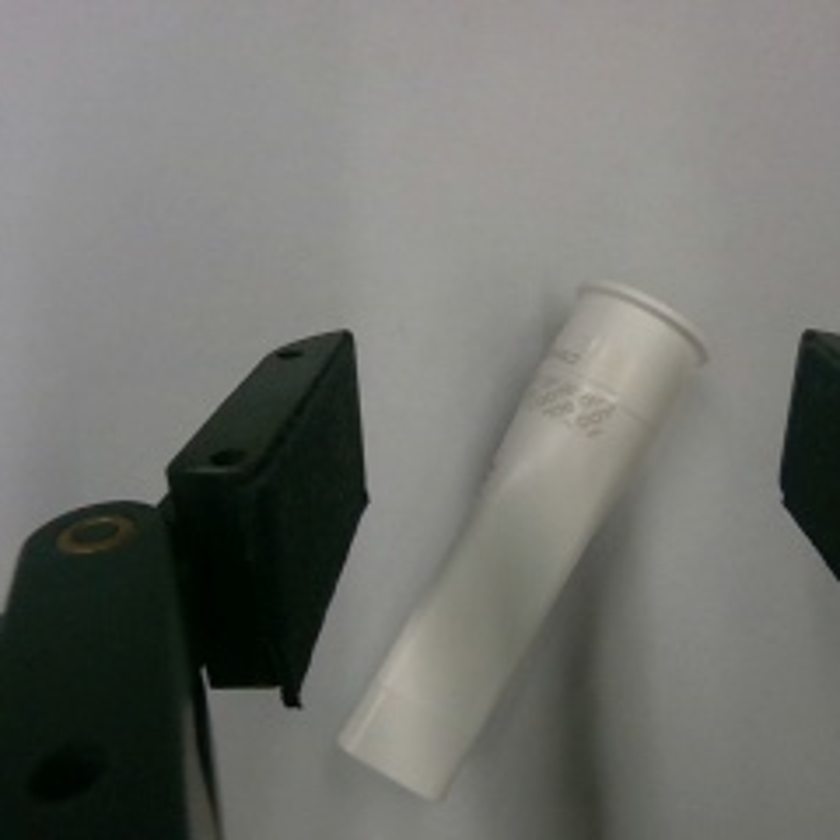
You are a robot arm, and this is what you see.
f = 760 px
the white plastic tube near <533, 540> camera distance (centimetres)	13
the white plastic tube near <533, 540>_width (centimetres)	2
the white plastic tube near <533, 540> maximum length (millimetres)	90
